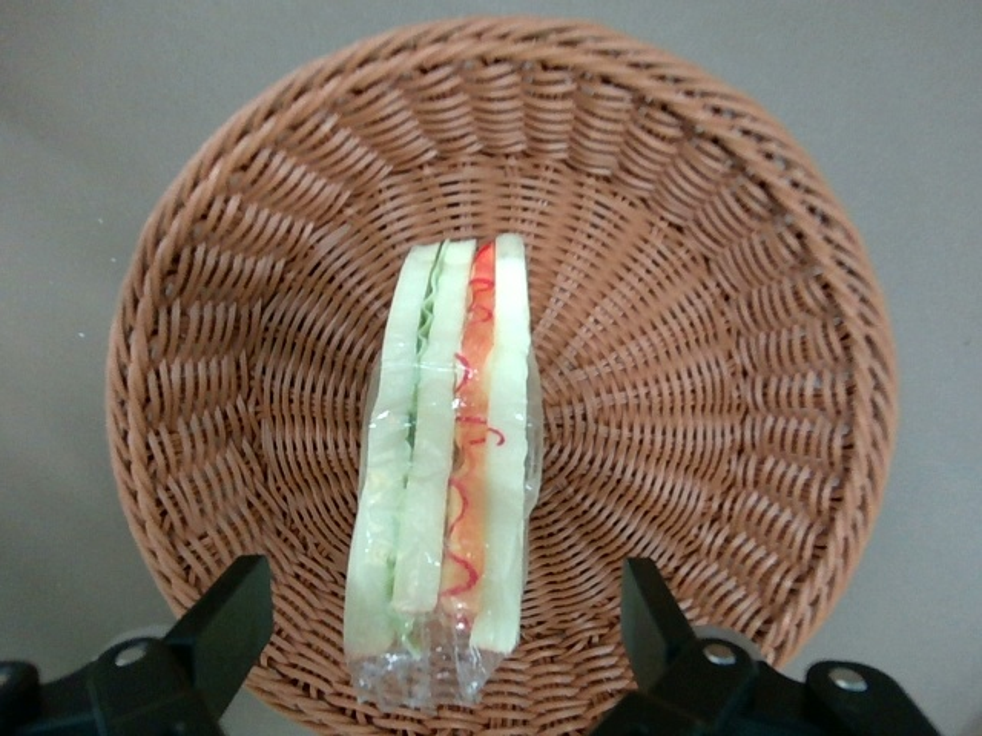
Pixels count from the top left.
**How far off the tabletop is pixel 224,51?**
0 millimeters.

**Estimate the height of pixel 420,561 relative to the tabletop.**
118 millimeters.

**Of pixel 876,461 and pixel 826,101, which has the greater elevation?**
Pixel 876,461.

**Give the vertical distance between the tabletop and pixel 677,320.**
17 millimeters.

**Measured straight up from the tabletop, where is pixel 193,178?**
53 millimeters.

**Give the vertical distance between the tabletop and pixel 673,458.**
15 millimeters.

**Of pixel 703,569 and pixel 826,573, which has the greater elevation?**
Pixel 826,573.

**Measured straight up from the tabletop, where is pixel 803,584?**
58 millimeters.

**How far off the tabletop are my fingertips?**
116 millimeters.

